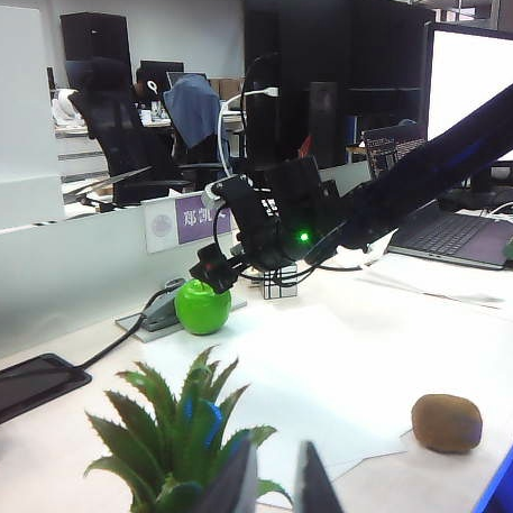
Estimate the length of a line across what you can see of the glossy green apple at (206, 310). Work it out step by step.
Physical span ≈ 7.7 cm
Endpoints: (176, 299), (227, 318)
Apparent span = √((227 − 176)² + (318 − 299)²) = 54 px
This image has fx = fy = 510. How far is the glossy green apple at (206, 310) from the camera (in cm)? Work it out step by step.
Depth = focal length × physical span / apparent span = 510 × 7.7 / 54 = 72.7 cm
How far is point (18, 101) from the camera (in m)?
0.762
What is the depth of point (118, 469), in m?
0.241
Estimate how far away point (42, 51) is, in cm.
76.8
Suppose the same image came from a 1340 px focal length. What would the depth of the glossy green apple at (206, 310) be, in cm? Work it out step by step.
Depth = focal length × physical span / apparent span = 1340 × 7.7 / 54 = 191.1 cm
